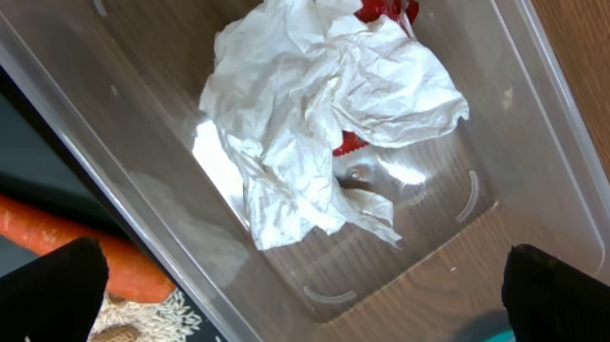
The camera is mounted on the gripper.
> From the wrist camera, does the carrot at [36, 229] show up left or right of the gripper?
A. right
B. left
B
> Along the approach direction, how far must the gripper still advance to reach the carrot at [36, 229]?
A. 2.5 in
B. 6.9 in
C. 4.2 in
C
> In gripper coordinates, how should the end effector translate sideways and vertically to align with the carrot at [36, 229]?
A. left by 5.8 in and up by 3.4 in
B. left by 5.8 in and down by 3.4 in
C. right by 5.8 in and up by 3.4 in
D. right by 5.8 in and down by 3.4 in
B
